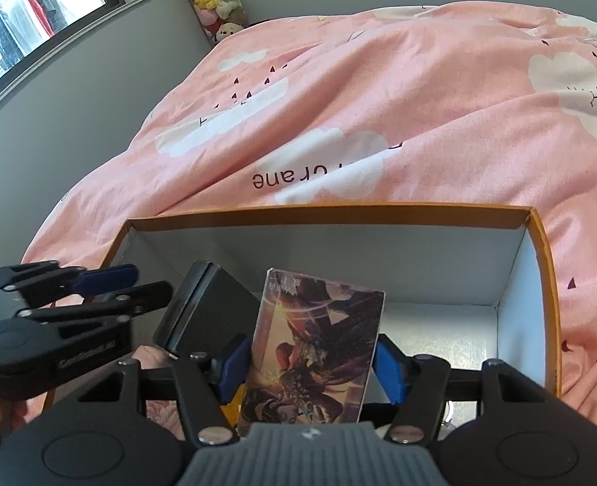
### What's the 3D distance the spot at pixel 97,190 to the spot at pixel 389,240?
About 17.5in apart.

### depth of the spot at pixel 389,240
About 7.6in.

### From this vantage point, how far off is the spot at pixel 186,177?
Roughly 14.7in from the viewpoint.

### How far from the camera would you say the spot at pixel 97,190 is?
Somewhere near 17.0in.

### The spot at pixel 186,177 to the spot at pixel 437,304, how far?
They're about 12.0in apart.

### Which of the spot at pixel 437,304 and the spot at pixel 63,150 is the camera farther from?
the spot at pixel 63,150

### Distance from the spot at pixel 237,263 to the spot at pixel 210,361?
It's about 6.7in.

